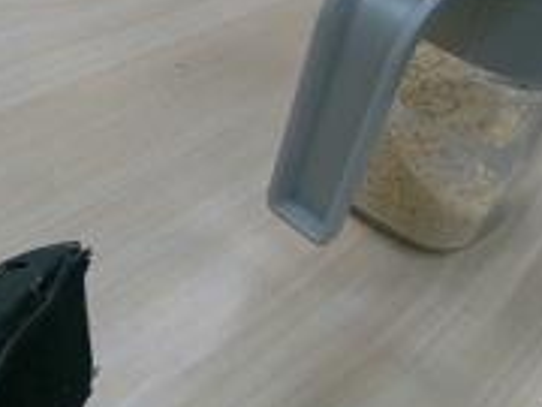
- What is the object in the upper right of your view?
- It is a clear container with a grey handle, holding tan grains or flakes.
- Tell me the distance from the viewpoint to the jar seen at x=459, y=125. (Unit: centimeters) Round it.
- Its depth is about 17 centimetres.
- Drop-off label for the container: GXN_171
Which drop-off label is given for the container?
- GXN_171
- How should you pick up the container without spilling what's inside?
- Grip the handle and keep it upright.
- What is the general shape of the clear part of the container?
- Roughly cylindrical.
